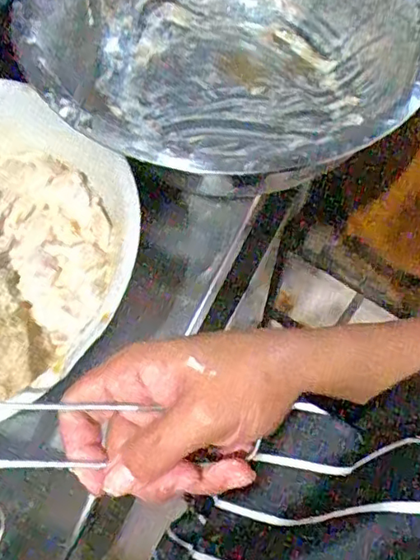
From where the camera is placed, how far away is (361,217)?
42.7 cm

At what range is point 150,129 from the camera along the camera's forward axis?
535 mm

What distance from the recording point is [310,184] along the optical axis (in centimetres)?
41.9

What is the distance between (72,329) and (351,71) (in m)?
0.380

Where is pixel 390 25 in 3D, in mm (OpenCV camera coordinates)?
(171, -241, 511)

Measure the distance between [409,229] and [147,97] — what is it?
29.0 centimetres

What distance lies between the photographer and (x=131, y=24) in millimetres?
578

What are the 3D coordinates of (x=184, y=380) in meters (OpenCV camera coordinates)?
(-0.011, 0.046, 0.264)

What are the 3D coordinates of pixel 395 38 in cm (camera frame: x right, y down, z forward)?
(17.2, -22.4, 50.2)

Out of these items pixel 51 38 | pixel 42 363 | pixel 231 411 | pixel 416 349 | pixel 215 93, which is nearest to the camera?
pixel 231 411

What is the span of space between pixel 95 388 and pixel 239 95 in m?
0.378

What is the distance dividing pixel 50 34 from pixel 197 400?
1.212ft

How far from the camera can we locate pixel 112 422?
10.86 inches

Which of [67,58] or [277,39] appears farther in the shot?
[277,39]

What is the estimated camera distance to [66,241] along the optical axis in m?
0.418

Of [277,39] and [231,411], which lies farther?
[277,39]

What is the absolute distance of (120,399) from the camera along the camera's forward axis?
0.271m

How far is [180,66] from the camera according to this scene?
0.578 meters

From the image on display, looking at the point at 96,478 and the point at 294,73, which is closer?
the point at 96,478

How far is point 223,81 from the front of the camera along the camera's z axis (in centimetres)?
56.7

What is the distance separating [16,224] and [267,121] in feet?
0.846

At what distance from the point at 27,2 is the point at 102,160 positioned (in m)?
0.163

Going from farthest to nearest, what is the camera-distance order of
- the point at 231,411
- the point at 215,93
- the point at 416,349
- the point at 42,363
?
the point at 215,93, the point at 42,363, the point at 416,349, the point at 231,411
